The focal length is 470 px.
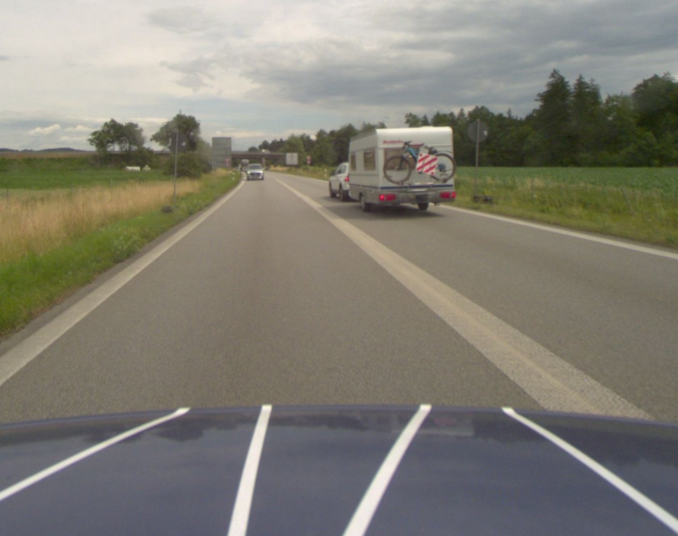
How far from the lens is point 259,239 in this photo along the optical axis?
10.7 metres

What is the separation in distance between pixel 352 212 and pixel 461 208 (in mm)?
5510

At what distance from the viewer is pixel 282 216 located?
593 inches

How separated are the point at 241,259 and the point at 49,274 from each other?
3161mm

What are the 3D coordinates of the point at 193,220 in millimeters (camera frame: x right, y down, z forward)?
(-4712, -1498, 14756)

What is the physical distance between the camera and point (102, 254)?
847cm

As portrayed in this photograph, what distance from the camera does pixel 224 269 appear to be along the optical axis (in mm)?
7749

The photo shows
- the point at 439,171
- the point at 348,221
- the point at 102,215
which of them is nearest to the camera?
the point at 439,171

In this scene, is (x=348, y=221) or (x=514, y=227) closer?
(x=514, y=227)

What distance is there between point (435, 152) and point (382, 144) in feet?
6.84

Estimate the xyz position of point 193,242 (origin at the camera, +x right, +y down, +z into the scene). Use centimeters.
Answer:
(-325, -53, 1022)

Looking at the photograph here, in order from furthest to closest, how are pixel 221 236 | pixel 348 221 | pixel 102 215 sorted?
pixel 102 215 → pixel 348 221 → pixel 221 236

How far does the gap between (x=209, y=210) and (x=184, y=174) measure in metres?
43.1

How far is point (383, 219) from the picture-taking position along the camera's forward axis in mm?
12961

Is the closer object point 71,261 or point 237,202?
point 71,261

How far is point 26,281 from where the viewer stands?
631 cm

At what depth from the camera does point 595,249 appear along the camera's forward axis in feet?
30.4

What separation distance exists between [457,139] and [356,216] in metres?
4.65

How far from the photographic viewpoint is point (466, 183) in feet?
34.5

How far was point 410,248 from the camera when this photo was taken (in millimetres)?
9360

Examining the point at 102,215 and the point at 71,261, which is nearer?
the point at 71,261

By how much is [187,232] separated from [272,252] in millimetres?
3814

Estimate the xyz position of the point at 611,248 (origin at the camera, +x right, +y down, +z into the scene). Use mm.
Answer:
(4740, -421, 9235)
